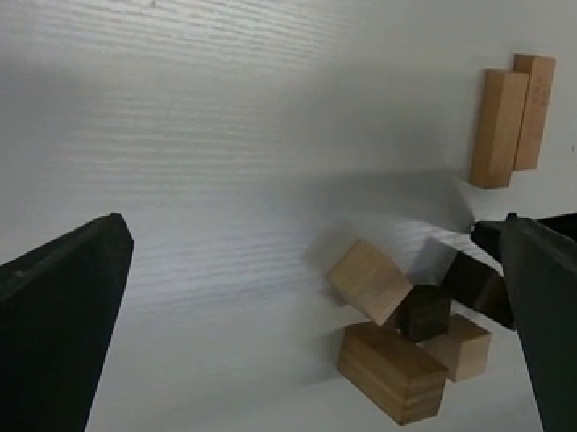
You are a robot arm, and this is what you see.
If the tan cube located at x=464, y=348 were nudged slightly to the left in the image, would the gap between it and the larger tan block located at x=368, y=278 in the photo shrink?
yes
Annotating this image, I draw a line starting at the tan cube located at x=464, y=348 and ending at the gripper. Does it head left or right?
left
